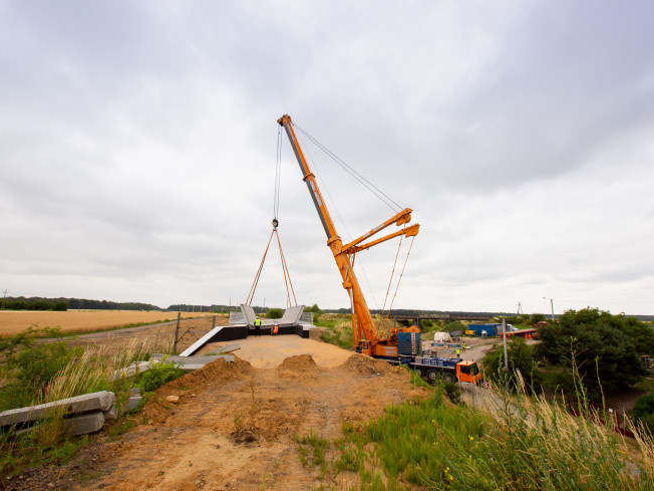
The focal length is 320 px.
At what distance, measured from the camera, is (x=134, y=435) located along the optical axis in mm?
6592

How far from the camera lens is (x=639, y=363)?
2378 centimetres

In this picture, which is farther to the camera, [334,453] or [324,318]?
[324,318]

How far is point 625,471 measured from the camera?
3208 mm

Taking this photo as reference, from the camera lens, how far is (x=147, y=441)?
638 centimetres

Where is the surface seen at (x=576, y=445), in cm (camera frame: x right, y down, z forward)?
(281, 225, 351)

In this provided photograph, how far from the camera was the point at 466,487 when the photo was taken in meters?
3.37

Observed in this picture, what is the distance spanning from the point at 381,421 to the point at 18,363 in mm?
8412

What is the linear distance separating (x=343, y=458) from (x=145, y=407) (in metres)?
5.05

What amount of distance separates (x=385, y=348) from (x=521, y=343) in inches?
476

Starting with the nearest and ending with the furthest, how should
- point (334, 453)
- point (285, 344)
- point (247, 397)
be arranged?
point (334, 453), point (247, 397), point (285, 344)

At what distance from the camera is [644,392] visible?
2471 cm

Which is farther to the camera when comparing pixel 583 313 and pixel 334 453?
pixel 583 313

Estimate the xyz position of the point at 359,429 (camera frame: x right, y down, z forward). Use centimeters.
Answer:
(72, 403, 698)

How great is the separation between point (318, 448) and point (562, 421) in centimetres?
417

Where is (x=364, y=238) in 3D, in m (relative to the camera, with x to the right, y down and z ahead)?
(2.49, -0.42, 20.83)

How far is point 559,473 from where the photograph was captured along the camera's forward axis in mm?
3245

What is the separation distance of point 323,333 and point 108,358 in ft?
65.8

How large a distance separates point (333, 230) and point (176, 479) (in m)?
18.3

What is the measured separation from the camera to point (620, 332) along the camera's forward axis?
85.6 ft

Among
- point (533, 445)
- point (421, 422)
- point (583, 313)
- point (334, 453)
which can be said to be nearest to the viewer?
point (533, 445)

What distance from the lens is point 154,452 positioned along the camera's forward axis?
5.96 meters

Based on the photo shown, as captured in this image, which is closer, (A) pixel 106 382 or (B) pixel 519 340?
(A) pixel 106 382
